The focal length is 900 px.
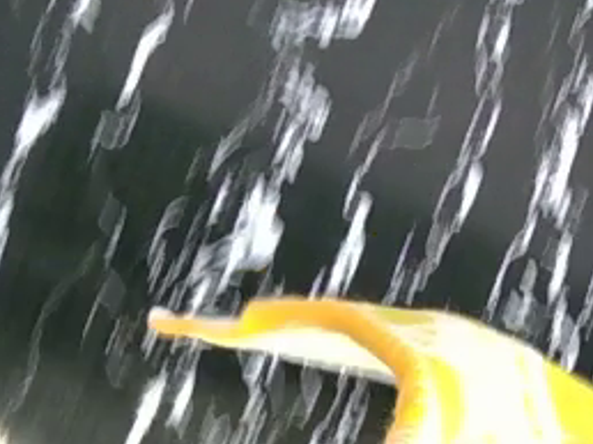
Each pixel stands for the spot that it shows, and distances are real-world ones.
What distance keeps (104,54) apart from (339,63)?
12.9cm

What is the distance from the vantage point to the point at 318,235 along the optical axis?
50.9 centimetres

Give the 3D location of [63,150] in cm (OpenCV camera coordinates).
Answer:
(-12.0, -3.5, 49.6)

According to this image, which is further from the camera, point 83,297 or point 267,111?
point 267,111

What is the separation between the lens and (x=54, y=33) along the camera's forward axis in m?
0.51

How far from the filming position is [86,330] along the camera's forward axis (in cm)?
47.4

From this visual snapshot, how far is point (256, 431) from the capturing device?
476mm

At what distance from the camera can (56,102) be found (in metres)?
0.50

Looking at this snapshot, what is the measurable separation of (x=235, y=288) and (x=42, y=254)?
0.10 metres

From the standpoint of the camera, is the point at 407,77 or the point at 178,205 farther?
the point at 407,77

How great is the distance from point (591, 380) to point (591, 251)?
80 millimetres

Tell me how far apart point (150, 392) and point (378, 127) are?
199 millimetres

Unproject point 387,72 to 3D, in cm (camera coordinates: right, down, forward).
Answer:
(5.5, -8.7, 54.3)

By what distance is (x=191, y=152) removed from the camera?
1.669 ft

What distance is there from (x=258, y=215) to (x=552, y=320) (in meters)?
0.18

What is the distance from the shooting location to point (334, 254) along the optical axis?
50.9 centimetres

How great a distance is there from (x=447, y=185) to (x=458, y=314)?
77mm

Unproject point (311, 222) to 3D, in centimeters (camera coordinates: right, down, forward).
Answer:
(0.9, 0.1, 51.1)

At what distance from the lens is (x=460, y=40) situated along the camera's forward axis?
558 mm

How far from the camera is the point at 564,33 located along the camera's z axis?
57.4 cm
